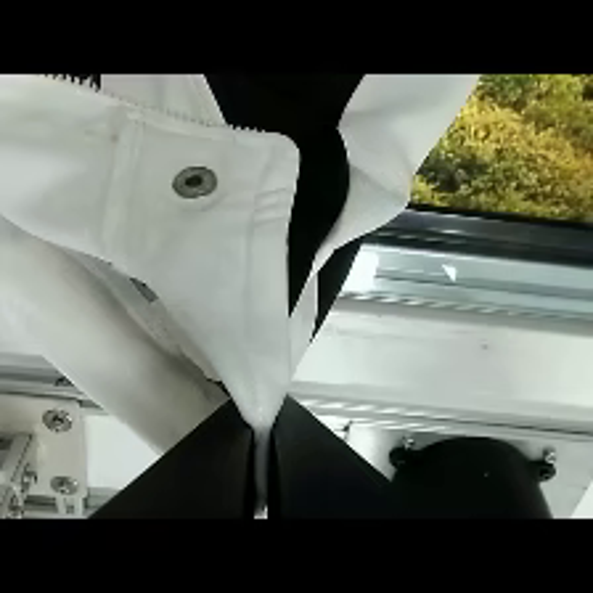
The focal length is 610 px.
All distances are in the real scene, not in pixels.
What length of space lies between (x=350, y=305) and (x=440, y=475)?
130mm

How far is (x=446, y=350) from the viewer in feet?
1.312

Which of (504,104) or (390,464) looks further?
(390,464)

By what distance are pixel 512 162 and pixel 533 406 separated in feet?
0.592

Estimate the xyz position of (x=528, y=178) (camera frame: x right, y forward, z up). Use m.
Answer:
(0.148, 0.333, 0.082)

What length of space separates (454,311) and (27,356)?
0.285 metres

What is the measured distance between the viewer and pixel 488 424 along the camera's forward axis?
0.426 m

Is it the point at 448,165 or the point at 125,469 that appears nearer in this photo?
the point at 448,165

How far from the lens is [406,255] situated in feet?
1.193

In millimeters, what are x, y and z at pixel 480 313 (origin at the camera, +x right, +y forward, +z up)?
(141, 385, 10)

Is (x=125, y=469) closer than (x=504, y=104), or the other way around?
(x=504, y=104)

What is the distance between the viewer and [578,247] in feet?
1.171

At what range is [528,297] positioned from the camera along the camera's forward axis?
0.378m

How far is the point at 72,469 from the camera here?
0.460 metres

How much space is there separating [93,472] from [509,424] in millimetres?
308

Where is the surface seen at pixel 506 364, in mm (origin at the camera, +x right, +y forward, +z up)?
(166, 404, -23)

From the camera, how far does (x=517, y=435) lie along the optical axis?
425 mm

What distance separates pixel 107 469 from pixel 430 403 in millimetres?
246

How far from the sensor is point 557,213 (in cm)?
34.4

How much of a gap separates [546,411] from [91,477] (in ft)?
1.110

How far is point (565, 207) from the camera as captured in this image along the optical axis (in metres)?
0.342
